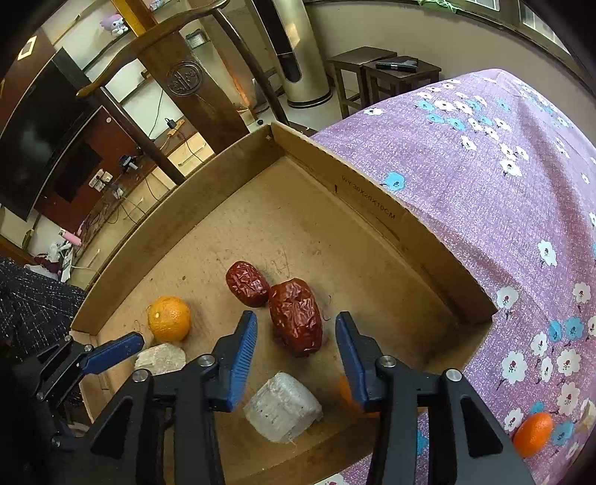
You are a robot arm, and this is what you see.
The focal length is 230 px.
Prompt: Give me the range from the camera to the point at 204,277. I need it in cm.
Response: 16.6 cm

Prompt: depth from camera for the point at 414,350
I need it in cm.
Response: 11.4 cm

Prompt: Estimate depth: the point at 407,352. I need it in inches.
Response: 4.5 in

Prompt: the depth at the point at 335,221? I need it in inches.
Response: 6.2 in

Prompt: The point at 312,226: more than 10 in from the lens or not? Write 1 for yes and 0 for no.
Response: 0

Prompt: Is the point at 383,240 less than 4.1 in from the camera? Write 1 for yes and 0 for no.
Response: 0

